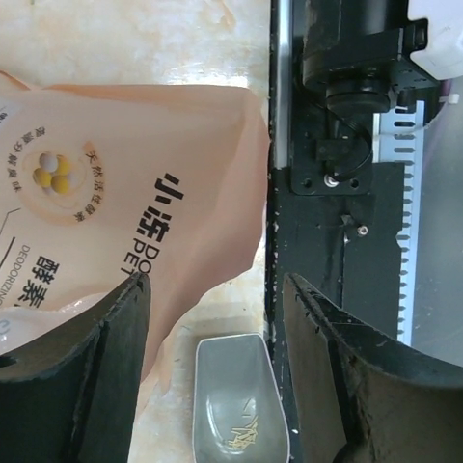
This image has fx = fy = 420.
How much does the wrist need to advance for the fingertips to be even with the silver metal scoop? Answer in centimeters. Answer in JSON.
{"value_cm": 3.3}

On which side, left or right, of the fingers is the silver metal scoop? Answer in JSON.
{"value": "right"}

